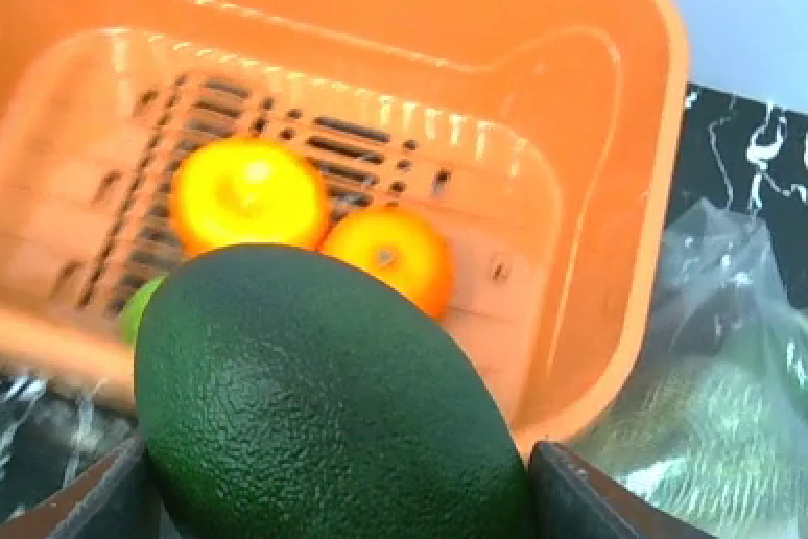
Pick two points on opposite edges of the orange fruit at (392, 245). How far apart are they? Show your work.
Actual span: about 6.5 cm
Opposite edges: (345, 218), (452, 281)
Apparent span = sqrt((452 - 345)^2 + (281 - 218)^2) = 124 px
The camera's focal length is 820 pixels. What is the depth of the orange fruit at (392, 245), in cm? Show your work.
Depth = focal length * actual span / apparent span = 820 * 6.5 / 124 = 43.0 cm
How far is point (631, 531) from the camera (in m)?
0.098
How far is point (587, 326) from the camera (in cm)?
37.9
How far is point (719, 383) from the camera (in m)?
0.377
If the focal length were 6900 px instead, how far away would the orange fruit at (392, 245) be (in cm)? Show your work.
Depth = focal length * actual span / apparent span = 6900 * 6.5 / 124 = 361.7 cm
